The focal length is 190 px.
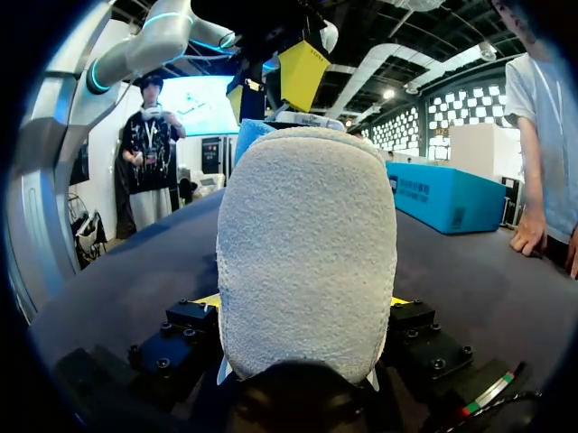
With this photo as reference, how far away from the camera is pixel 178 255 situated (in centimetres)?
21.9

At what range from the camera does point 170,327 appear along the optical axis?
5.4 cm

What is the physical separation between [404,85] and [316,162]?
23.326ft

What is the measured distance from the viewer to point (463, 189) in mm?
292

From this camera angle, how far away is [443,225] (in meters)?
0.324

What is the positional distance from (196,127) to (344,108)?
680.5cm

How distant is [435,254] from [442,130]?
6503mm

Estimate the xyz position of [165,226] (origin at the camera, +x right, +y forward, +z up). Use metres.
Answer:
(-0.282, 0.322, -0.011)

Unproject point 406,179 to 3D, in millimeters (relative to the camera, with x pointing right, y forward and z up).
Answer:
(294, 464, 117)

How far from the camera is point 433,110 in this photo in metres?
4.333

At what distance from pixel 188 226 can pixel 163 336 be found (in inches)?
13.04

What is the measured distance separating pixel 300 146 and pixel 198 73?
7.106 ft

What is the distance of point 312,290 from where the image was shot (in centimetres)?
5.1

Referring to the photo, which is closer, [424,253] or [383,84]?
[424,253]

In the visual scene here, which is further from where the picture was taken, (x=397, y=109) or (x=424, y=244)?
(x=397, y=109)

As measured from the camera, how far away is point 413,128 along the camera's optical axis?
5.274m

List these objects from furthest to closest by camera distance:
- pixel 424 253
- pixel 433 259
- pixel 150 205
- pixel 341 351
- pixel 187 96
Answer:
pixel 187 96 > pixel 150 205 > pixel 424 253 > pixel 433 259 > pixel 341 351

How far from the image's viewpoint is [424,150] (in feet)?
16.606

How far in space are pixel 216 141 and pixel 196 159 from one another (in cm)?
65.3

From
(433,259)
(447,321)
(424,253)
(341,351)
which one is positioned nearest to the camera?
(341,351)

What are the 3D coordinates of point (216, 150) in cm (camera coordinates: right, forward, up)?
(-206.1, 403.5, 173.2)

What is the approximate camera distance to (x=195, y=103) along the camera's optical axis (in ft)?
4.496

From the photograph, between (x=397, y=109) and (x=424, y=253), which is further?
(x=397, y=109)
